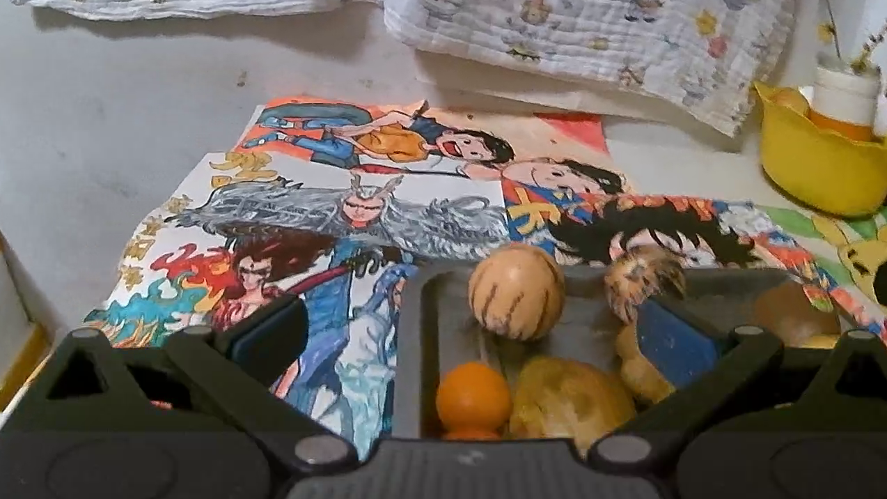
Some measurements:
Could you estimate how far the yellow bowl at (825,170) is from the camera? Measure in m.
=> Somewhere near 0.438 metres.
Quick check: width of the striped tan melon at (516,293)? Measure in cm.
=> It measures about 5.1 centimetres.
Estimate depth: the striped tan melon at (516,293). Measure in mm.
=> Somewhere near 257 millimetres.
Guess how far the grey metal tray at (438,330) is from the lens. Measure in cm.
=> Looks like 27.5 centimetres.
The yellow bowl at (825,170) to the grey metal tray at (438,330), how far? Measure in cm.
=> Approximately 42.1 centimetres.
